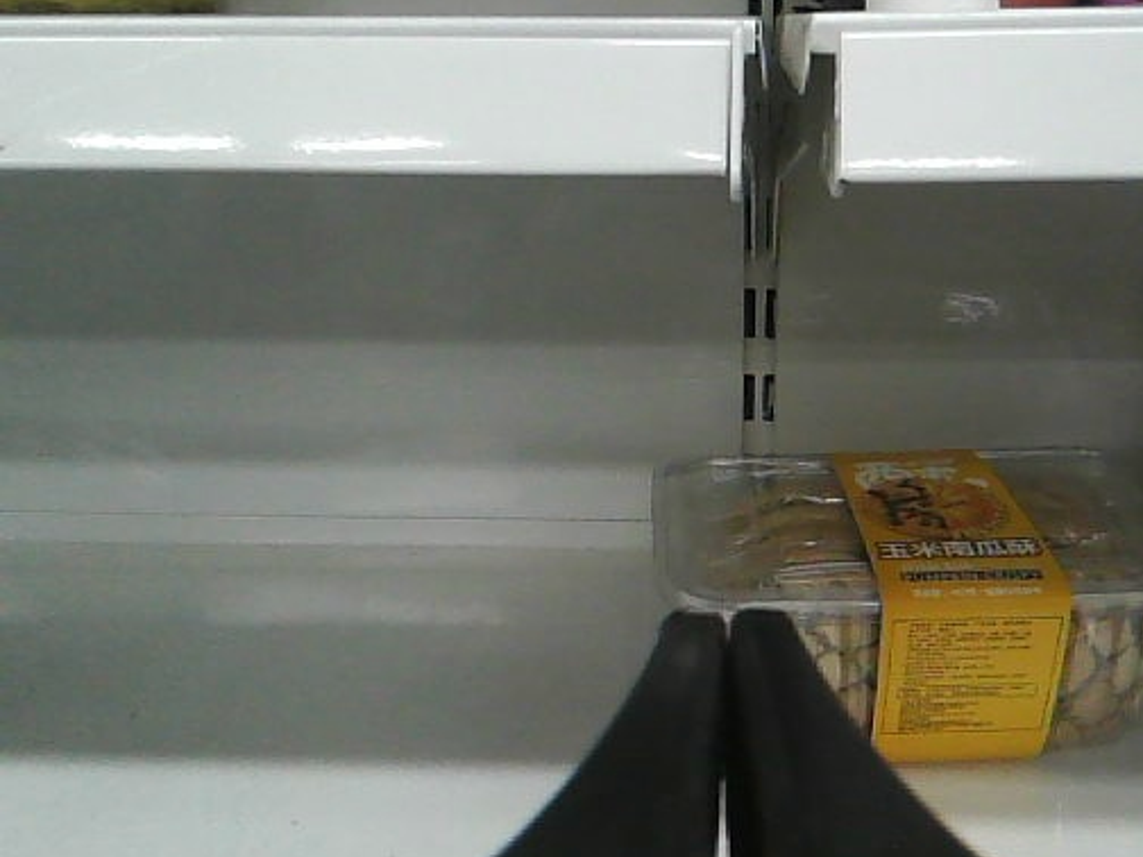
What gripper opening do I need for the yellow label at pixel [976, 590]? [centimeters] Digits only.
7.2
